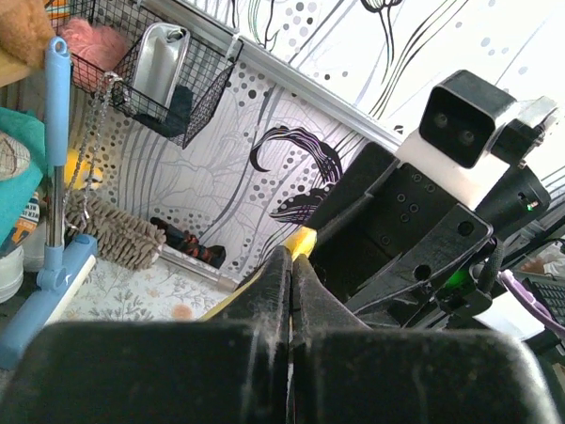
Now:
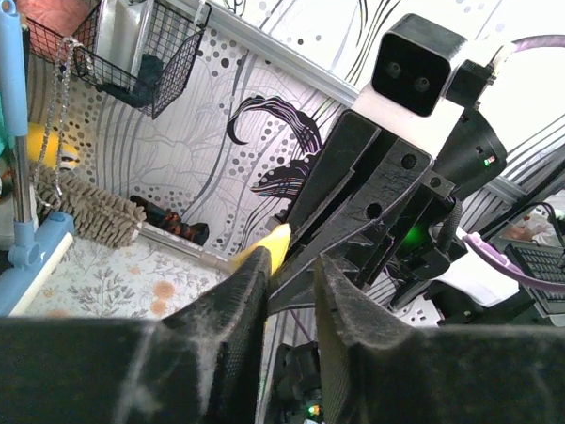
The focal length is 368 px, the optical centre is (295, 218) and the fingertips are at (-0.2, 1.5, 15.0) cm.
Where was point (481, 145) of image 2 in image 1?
[524, 191]
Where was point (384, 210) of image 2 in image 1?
[433, 273]
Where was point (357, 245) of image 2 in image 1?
[401, 303]
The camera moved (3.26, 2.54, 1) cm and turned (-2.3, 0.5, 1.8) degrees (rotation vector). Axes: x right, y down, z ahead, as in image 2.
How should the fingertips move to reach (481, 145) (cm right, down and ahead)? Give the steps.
Match in image 1: (524, 191)
Lens distortion: small
Corrected for the turn = (524, 191) rotated by (2.3, -0.5, -1.8) degrees = (519, 169)
Shift in x = 519 - 481 = 38 px
Pixels from centre = 519 - 295 = 224 px
Depth = (focal length * move right - pixels from centre * move ahead) / shift = (368 * 3.26 - 224 * 1) / 38 = (1199.68 - 224) / 38 = 975.68 / 38 = 25.7 cm
Right of the camera ≈ 13.2 cm
Down from the camera ≈ -5.2 cm
Offset = (right, down, depth) - fingertips = (13.2, -5.2, 25.7) - (-0.2, 1.5, 15.0) = (13.4, -6.7, 10.7) cm
Between the fingers? no
